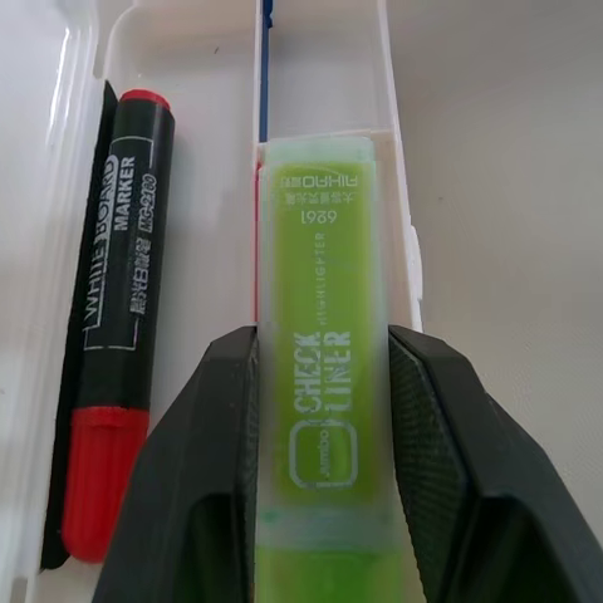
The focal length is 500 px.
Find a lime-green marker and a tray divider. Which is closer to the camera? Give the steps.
Lime-green marker: at (319, 315), depth: about 9.0 cm
Tray divider: at (258, 76), depth: about 13.0 cm
Depths: 9.0 < 13.0
Closer: lime-green marker
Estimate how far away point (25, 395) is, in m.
0.110
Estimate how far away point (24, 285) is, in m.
0.116
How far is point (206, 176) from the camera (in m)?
0.134
